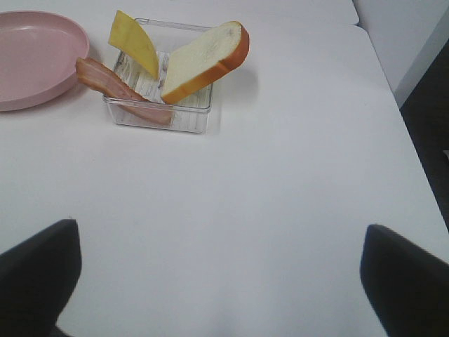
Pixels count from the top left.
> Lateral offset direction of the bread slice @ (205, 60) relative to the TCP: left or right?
left
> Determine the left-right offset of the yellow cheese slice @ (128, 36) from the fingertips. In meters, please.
left 0.124
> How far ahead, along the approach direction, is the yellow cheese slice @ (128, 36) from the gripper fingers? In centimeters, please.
42.0
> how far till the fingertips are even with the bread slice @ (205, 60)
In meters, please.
0.364
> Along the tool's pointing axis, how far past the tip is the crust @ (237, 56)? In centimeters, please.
34.0
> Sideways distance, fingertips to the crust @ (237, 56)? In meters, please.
right 0.023
